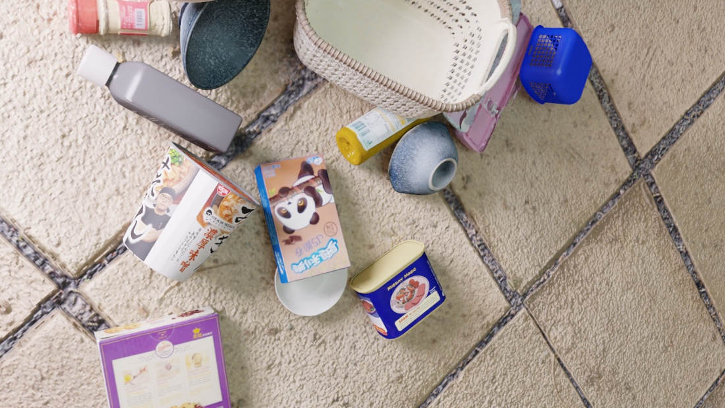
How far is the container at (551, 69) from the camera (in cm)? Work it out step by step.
Edges: (555, 27), (555, 103)
Real size ≈ 11.0 cm
Apparent size = 103 - 27 = 76 px
Focal length ≈ 600 px
Depth = focal length · real size / apparent size = 600 · 11.0 / 76 = 86.8 cm
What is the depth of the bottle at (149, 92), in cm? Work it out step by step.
Edges: (83, 56), (233, 137)
Real size ≈ 19.0 cm
Apparent size = √((233 - 83)² + (137 - 56)²) = 170 px
Depth = focal length · real size / apparent size = 600 · 19.0 / 170 = 67.1 cm
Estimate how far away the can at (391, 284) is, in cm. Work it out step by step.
Edges: (366, 311), (431, 266)
Real size ≈ 11.2 cm
Apparent size = √((431 - 366)² + (311 - 266)²) = 79 px
Depth = focal length · real size / apparent size = 600 · 11.2 / 79 = 85.1 cm
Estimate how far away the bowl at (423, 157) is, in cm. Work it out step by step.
Edges: (424, 122), (424, 195)
Real size ≈ 9.8 cm
Apparent size = 195 - 122 = 73 px
Depth = focal length · real size / apparent size = 600 · 9.8 / 73 = 80.5 cm
